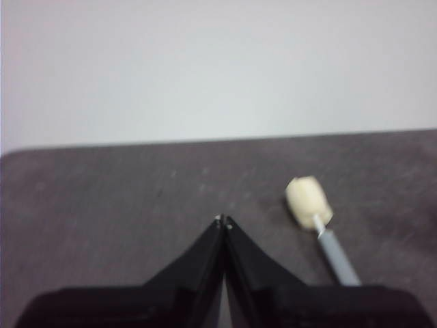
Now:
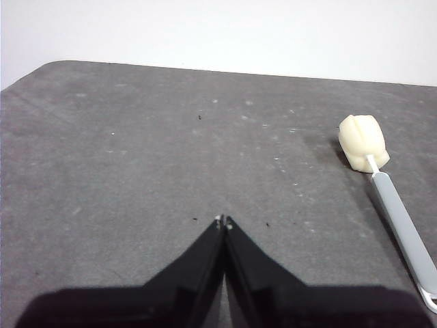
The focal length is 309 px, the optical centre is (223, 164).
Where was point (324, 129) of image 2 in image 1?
[275, 190]
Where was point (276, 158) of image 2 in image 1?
hidden
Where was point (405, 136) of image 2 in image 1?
[346, 187]
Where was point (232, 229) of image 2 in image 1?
on the gripper
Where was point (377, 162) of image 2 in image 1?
[323, 220]
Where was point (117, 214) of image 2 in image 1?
hidden
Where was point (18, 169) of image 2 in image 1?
out of view
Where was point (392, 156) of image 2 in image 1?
[335, 211]
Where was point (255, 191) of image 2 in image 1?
hidden
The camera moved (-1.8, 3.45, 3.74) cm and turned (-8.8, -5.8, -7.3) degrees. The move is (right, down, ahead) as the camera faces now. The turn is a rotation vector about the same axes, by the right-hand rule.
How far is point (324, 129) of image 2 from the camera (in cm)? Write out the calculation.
In image 1: (275, 190)
Lens distortion: small
Without the rotation = (275, 190) rotated by (8.8, 5.8, 7.3) degrees = (307, 151)
Disparity in y = 151 - 129 = 22 px
Pixels from centre = 151 - 164 = -13 px
Depth = (focal length · move down - pixels from centre · move ahead) / disparity = (309 · 3.45 - (-13) · 3.74) / 22 = (1066.05 - (-48.62)) / 22 = 1114.67 / 22 = 50.7 cm
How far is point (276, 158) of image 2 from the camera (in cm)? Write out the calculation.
In image 1: hidden, so can't triangulate
Depth by eye ≈ 42.5 cm
